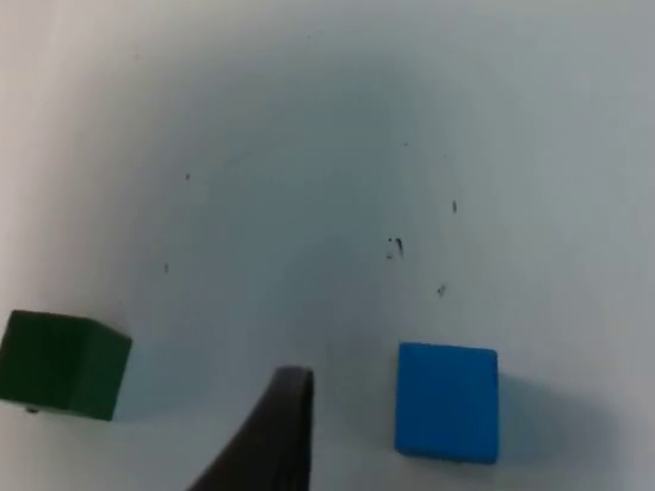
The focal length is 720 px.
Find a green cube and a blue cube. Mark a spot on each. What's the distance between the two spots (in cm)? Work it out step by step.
Green cube: at (60, 362), depth ≈ 39.2 cm
Blue cube: at (446, 390), depth ≈ 35.3 cm
Gap in the image plane ≈ 20.1 cm
Depth gap = 39.2 − 35.3 = 3.9 cm
Straight-line distance = √(gap in the image plane² + depth gap²) = √(20.1² + 3.9²) = 20.5 cm
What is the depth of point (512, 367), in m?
0.402
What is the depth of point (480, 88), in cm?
47.6
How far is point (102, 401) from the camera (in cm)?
41.5
